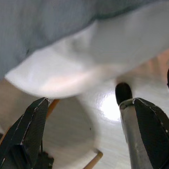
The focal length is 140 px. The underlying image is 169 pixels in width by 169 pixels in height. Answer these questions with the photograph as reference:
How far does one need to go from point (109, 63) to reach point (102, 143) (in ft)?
1.952

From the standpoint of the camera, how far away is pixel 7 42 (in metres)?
0.159

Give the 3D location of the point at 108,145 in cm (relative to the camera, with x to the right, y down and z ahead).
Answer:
(11.6, 29.6, 69.1)

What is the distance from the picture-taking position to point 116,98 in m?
0.581

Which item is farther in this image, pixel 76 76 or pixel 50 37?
pixel 76 76

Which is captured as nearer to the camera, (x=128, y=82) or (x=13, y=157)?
(x=13, y=157)

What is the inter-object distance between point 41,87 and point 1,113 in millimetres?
799

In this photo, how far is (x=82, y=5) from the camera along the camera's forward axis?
12.9 centimetres

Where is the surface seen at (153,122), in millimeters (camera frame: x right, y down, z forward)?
(41, 23, 85)

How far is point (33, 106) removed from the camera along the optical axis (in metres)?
0.087

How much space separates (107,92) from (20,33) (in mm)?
546

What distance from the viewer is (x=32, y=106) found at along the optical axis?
8.8 cm

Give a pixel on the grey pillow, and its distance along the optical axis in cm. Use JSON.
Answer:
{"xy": [21, 28], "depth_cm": 14.9}

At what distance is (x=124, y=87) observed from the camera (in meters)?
0.594

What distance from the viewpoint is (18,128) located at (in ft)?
0.237

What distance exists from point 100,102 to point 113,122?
0.367ft

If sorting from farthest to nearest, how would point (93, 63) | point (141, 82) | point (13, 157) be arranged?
point (141, 82), point (93, 63), point (13, 157)

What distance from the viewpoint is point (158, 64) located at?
57.7 cm
